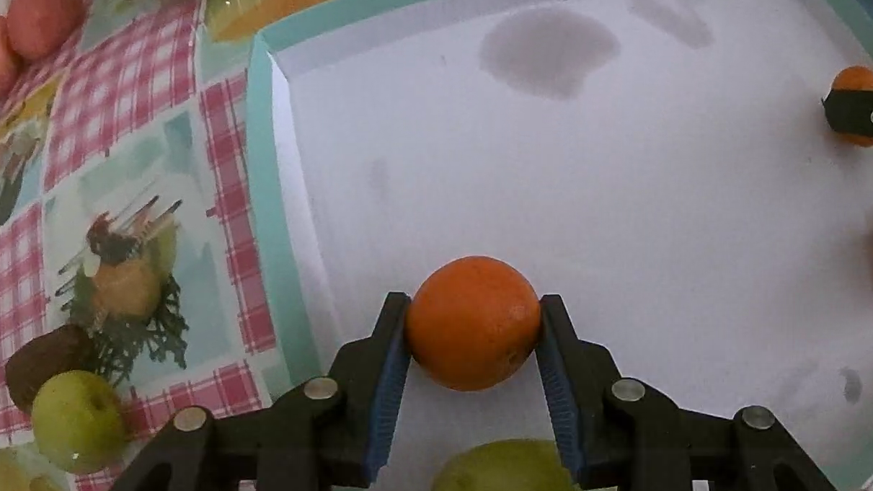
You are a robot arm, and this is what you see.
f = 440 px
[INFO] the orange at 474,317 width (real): 33 mm.
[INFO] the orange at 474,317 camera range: 97 mm.
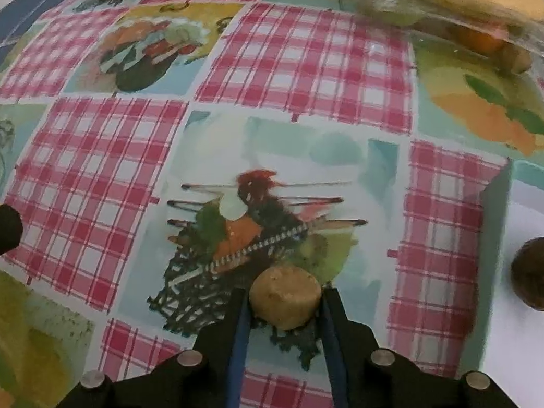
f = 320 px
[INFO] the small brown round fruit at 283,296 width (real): 25 mm.
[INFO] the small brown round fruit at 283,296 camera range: 112 mm.
